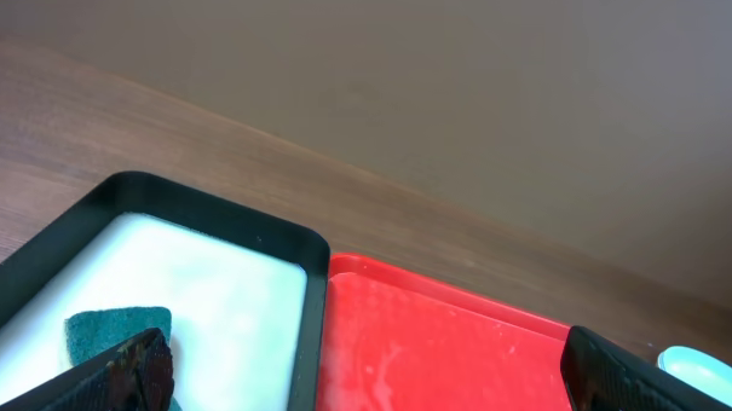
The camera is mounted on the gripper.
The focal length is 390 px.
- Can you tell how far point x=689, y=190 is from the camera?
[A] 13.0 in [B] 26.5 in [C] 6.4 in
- [B]
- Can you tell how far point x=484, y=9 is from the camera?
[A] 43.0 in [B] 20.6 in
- [B]
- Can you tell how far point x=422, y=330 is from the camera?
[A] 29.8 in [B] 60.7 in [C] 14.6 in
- [C]
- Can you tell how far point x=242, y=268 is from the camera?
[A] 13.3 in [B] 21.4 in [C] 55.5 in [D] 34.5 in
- [A]
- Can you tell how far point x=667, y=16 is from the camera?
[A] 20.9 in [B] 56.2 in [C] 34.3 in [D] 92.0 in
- [A]
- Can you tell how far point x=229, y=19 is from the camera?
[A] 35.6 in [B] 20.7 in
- [B]
